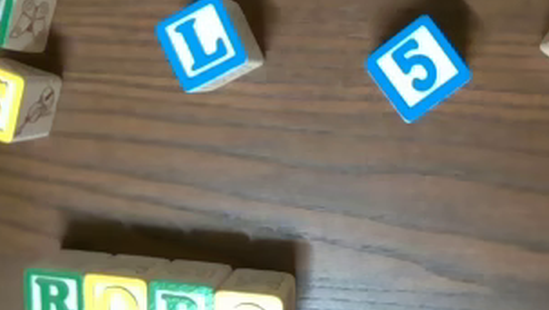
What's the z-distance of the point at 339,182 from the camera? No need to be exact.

approximately 26 cm

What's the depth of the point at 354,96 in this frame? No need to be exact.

approximately 26 cm

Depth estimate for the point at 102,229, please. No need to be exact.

approximately 29 cm

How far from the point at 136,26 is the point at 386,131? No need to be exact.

approximately 12 cm

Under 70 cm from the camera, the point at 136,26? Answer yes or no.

yes

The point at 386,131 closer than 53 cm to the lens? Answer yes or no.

yes

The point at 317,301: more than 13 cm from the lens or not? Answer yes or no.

yes

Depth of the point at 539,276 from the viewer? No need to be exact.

approximately 25 cm

